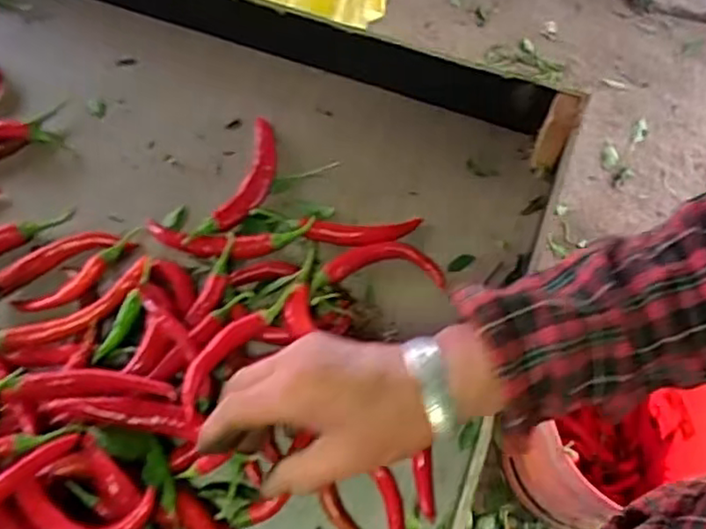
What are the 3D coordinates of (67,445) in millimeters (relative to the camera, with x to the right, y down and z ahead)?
(-188, 119, 444)

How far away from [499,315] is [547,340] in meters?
0.025

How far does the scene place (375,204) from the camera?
0.574 metres

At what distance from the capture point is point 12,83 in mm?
649

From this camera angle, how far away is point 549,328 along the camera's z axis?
309 mm

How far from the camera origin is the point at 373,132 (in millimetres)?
608

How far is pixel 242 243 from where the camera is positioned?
1.793ft

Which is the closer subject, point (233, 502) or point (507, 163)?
point (233, 502)

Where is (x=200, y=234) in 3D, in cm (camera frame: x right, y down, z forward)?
(-12.6, -2.5, 55.3)

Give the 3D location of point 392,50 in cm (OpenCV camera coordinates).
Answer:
(3.5, -18.8, 58.2)

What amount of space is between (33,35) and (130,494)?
47.2cm

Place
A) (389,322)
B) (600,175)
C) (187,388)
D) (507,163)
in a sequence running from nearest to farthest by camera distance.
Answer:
(187,388), (389,322), (507,163), (600,175)

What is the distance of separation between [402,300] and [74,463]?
267 mm

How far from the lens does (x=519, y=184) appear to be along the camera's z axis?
1.926 ft

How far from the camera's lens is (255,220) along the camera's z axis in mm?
561

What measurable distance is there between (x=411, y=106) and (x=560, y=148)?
0.145 m

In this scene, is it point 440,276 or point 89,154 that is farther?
point 89,154

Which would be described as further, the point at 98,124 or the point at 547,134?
the point at 98,124

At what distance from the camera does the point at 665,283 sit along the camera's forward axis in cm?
31.5

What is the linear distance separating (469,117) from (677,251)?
328 mm

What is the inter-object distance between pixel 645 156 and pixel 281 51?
1.160m

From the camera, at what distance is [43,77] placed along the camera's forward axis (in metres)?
0.650

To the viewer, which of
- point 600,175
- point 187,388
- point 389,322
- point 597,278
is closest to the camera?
point 597,278
